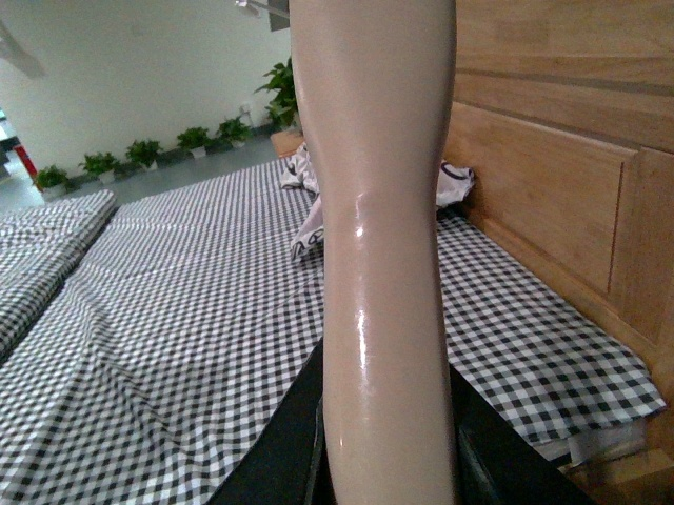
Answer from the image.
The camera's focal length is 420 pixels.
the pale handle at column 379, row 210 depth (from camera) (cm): 8.1
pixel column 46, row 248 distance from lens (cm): 116.8
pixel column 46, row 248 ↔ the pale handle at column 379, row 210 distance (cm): 136.5
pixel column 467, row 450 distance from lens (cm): 7.1
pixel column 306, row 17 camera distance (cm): 9.7
